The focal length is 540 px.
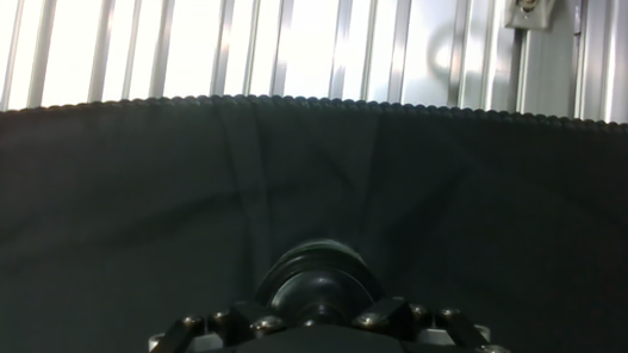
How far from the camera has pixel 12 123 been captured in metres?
0.353

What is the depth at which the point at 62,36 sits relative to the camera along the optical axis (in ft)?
1.181

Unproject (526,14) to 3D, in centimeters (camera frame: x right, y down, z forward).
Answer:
(14.1, -10.7, 35.3)

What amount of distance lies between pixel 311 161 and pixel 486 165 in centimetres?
11.5

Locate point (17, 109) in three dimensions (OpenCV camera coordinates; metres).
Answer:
(-0.194, -0.044, 0.357)

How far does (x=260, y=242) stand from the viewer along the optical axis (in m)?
0.350

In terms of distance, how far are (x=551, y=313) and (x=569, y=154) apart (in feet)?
0.340

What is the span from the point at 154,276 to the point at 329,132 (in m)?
0.145

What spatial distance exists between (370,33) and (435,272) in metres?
0.164

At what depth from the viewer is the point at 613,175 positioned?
1.149 feet

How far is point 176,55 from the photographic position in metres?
0.359

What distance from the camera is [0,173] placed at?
352mm

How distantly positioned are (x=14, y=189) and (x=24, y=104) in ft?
0.182

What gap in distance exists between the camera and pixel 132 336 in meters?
0.351

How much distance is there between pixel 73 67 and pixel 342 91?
17.8cm

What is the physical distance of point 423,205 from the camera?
1.151 feet

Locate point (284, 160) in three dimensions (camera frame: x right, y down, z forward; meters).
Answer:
(-0.019, -0.011, 0.351)

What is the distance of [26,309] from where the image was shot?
0.351 m
